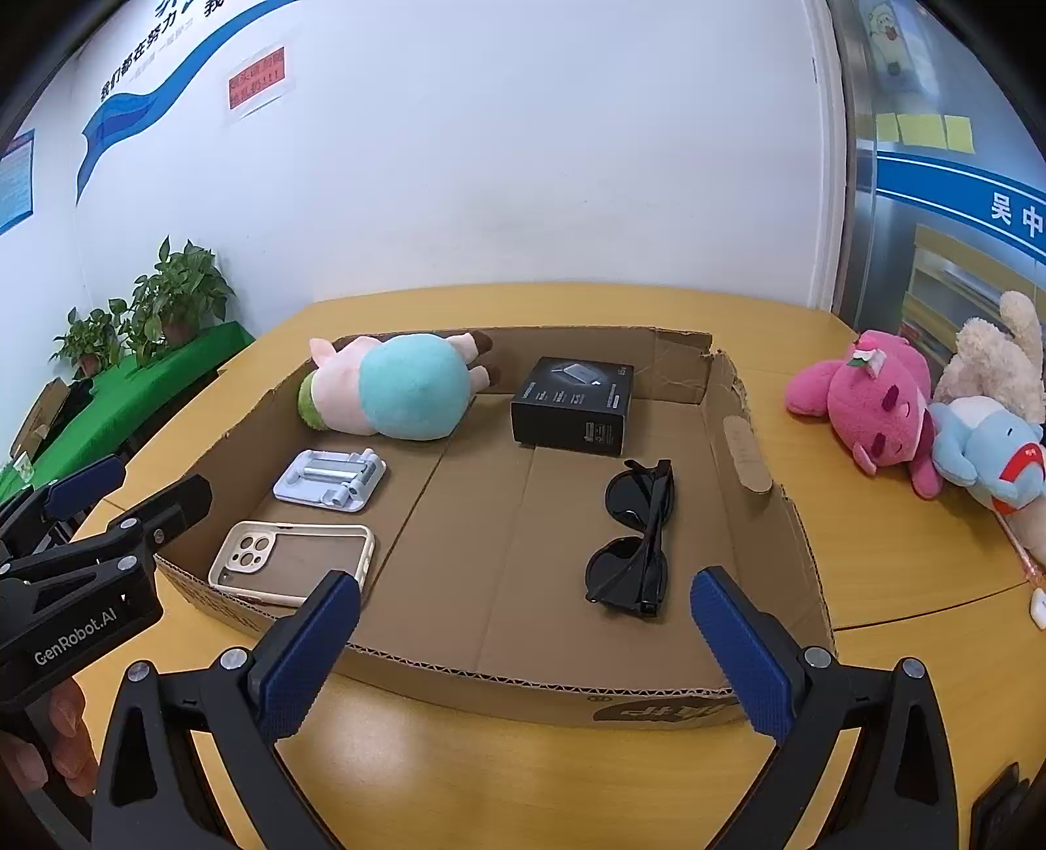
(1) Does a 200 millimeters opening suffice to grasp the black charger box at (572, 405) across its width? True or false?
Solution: True.
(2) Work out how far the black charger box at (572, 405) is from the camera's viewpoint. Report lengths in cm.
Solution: 33.8 centimeters.
